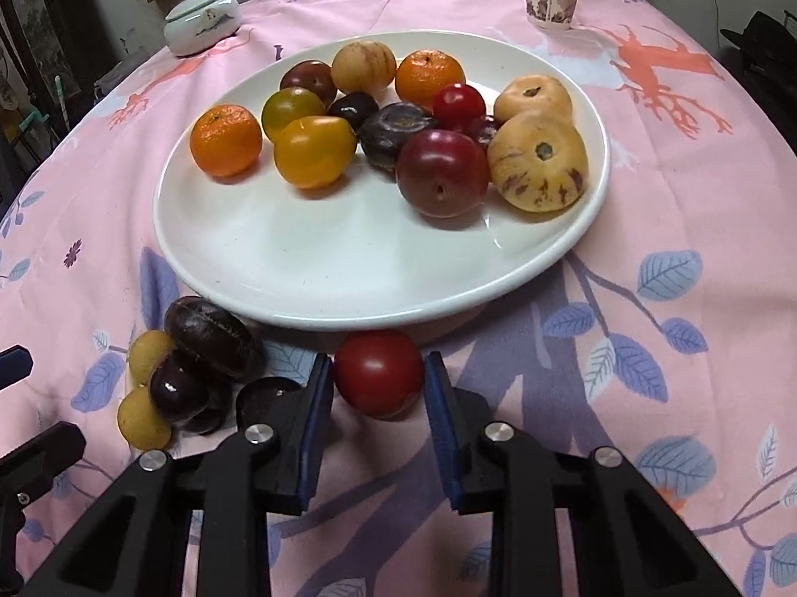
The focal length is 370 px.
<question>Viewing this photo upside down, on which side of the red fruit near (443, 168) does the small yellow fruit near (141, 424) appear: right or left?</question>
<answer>Right.</answer>
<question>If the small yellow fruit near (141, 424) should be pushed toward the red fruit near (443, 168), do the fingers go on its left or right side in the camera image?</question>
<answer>Left.</answer>
